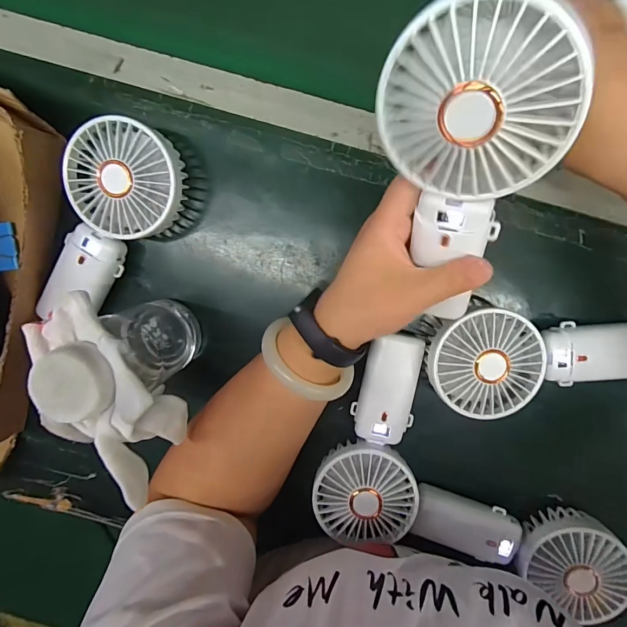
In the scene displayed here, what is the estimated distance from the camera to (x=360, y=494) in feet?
1.089

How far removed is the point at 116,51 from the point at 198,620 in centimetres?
41.7

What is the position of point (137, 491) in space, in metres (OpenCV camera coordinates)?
(-0.106, 0.108, 0.241)

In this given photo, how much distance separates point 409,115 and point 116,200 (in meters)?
0.224

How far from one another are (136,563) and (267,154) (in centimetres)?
30.8

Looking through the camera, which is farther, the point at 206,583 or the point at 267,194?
the point at 267,194

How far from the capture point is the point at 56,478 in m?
0.388

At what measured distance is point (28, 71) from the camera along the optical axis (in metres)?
0.329

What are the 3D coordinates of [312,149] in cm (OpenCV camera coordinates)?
(-0.1, -13.6, 33.0)

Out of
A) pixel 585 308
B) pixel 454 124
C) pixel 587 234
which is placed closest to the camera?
pixel 454 124

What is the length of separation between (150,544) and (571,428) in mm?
455

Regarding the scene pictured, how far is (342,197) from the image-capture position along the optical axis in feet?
1.102

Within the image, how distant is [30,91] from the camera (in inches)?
12.81

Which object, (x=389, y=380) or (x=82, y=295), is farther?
(x=389, y=380)

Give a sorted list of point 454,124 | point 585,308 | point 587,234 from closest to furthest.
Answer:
point 454,124
point 587,234
point 585,308

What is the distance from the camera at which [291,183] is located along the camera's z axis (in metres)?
0.332

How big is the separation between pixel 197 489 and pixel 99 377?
12.1 cm

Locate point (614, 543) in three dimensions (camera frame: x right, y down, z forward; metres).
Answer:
(0.246, 0.188, 0.325)

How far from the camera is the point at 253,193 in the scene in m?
0.337

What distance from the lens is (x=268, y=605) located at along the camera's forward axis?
241mm

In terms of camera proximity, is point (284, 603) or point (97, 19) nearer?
point (284, 603)

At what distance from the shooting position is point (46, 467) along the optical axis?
1.252 feet

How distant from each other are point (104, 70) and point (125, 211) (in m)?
0.130
